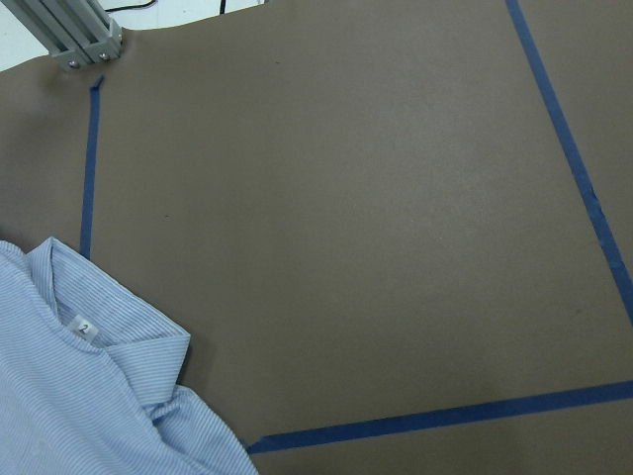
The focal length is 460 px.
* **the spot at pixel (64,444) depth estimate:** 32.2 cm
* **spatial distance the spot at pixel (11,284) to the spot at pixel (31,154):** 13.1 cm
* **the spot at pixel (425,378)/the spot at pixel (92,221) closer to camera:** the spot at pixel (425,378)
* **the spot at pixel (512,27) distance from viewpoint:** 39.4 cm
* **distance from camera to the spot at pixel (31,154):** 43.9 cm
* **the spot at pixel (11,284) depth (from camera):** 38.7 cm
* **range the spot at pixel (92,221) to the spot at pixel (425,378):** 30.3 cm
